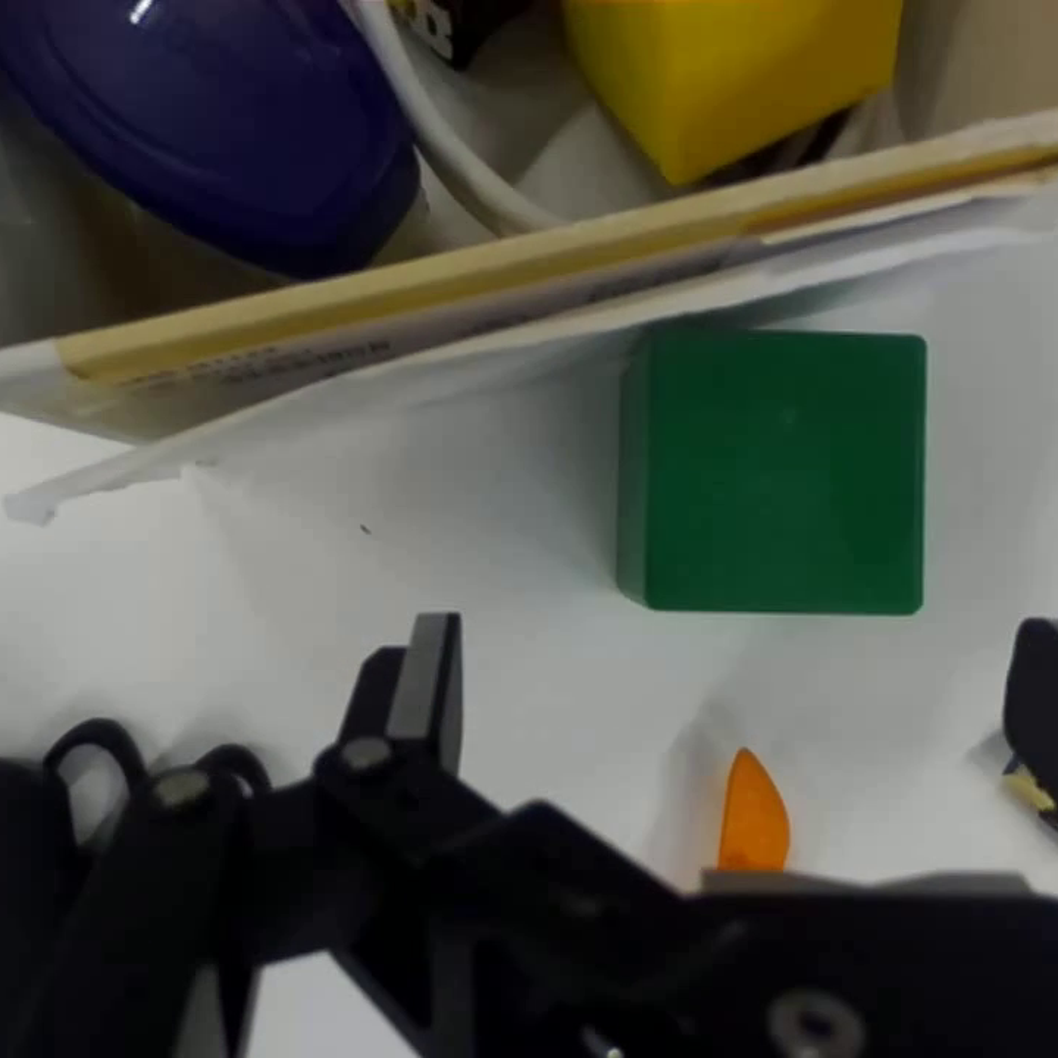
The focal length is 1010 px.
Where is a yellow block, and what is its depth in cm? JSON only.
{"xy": [739, 75], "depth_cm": 18.2}
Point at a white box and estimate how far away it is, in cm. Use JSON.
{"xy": [548, 278], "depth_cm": 13.2}
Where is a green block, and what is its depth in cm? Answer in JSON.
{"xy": [783, 470], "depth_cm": 17.4}
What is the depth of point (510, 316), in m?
0.147
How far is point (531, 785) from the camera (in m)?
0.222
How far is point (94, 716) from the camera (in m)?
0.220
